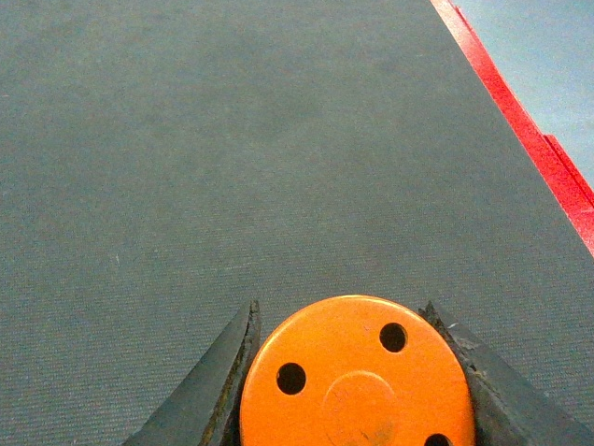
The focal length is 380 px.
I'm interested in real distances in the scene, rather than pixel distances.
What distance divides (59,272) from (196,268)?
0.325 ft

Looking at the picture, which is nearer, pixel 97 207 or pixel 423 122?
pixel 97 207

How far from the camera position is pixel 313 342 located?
74 mm

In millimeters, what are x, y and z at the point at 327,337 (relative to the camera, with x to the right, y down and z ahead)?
(6, 23, 75)

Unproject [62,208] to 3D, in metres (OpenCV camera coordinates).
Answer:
(-0.192, -0.012, 0.308)

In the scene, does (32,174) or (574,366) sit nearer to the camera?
(574,366)

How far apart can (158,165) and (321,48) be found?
0.261 metres

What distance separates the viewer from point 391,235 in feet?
0.941

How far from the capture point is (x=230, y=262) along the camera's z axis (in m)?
0.272

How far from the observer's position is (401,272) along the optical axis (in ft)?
0.876

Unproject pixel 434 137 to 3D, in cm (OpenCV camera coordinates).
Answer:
(13.2, -8.2, 35.8)

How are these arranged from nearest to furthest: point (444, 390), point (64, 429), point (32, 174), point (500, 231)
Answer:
point (444, 390)
point (64, 429)
point (500, 231)
point (32, 174)

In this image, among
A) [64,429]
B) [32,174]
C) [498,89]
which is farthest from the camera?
[498,89]

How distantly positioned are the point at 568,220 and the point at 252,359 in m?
0.316

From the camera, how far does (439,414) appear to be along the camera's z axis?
0.229 feet

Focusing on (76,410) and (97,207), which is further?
(97,207)

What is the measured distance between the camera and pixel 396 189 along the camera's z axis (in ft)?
1.037

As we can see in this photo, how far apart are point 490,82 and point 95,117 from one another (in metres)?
0.427

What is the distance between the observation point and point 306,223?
29.4 cm

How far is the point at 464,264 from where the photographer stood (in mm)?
270

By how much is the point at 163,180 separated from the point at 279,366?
0.284 m

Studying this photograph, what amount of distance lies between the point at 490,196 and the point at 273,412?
29.8 centimetres

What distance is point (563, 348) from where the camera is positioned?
0.758 feet
